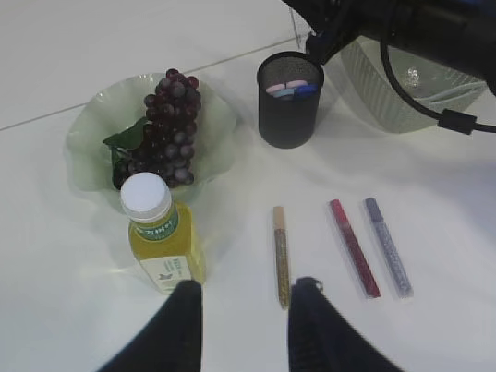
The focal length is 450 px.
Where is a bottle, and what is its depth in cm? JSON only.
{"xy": [163, 238], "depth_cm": 41.4}
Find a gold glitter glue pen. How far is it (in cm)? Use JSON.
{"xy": [283, 262], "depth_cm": 54.6}
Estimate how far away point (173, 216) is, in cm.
40.5
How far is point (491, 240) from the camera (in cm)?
55.5
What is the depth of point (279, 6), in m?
0.770
